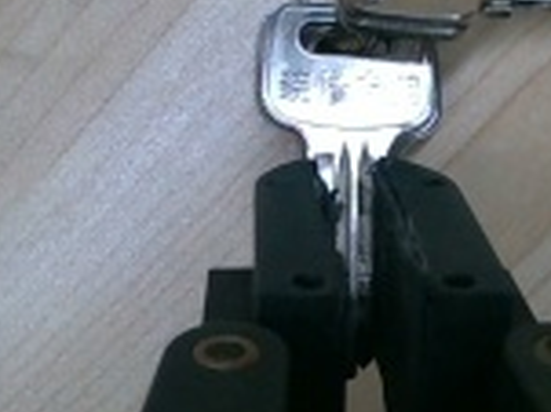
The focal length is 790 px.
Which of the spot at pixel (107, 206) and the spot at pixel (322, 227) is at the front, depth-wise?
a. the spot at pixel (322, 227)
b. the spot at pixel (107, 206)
a
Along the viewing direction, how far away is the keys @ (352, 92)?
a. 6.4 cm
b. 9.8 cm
b
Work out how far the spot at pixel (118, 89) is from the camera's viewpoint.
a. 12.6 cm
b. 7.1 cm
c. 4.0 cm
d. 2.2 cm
a
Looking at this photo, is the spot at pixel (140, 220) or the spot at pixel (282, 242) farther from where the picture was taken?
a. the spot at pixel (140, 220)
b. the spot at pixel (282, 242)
a
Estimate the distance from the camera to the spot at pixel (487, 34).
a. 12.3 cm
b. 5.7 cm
a
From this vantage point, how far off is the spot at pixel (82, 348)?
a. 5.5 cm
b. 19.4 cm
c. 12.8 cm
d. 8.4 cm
c
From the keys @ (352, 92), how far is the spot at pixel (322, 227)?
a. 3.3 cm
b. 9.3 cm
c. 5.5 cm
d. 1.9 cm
d
